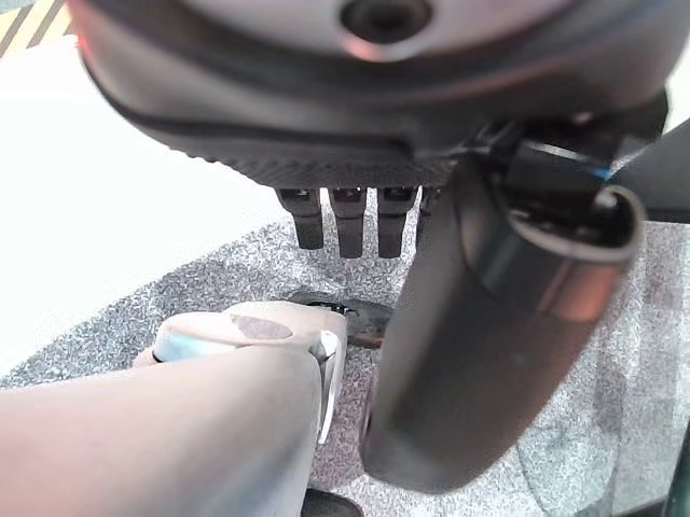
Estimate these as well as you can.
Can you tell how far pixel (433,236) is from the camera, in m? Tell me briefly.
The estimated depth of pixel (433,236) from the camera is 0.065 m.
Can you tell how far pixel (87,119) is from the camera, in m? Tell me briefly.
The estimated depth of pixel (87,119) from the camera is 0.468 m.
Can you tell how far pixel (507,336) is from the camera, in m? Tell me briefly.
The estimated depth of pixel (507,336) from the camera is 0.058 m.
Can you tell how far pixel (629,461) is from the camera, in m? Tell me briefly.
The estimated depth of pixel (629,461) from the camera is 0.526 m.
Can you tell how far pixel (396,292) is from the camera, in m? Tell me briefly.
The estimated depth of pixel (396,292) from the camera is 0.500 m.
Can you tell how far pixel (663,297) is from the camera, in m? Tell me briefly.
The estimated depth of pixel (663,297) from the camera is 0.540 m.
